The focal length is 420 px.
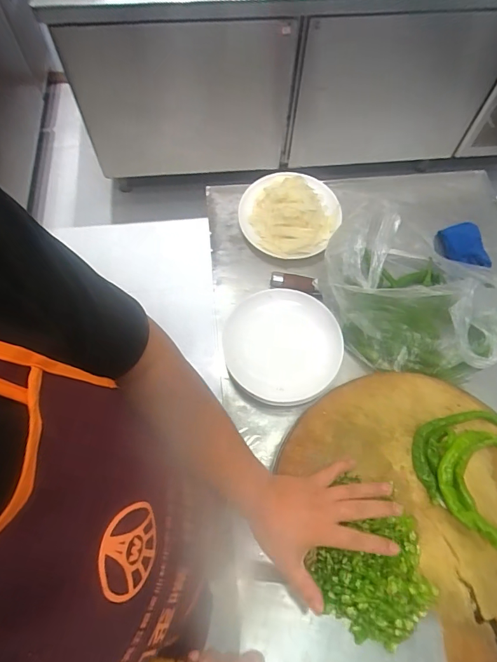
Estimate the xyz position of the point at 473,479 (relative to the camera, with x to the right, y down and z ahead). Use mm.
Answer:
(308, 203, 570)

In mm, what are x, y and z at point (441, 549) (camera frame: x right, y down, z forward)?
(244, 276, 527)

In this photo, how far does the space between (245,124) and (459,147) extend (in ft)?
2.92

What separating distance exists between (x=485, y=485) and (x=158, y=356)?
0.47 meters

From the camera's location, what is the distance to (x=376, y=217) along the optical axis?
0.59m

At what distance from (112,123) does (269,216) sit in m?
1.09

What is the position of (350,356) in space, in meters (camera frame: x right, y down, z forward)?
(0.173, 0.044, 0.707)

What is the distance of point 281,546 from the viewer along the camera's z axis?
0.47 m

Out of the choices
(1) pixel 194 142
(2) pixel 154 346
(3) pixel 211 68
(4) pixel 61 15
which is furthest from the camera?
(1) pixel 194 142

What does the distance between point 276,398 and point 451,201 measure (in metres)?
0.60

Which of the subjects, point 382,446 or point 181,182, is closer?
point 382,446

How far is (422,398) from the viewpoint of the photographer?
1.971 ft

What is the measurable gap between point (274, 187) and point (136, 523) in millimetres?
636

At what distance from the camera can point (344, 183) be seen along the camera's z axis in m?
0.90

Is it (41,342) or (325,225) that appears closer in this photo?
(41,342)

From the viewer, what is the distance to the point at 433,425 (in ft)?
1.90

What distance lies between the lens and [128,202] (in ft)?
6.70

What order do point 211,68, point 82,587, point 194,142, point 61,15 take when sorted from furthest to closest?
point 194,142
point 211,68
point 61,15
point 82,587

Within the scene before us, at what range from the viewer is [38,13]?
1.23m

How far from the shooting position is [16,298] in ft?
0.79

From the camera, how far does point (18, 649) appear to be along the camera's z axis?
0.25 m

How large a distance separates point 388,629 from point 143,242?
5.566ft
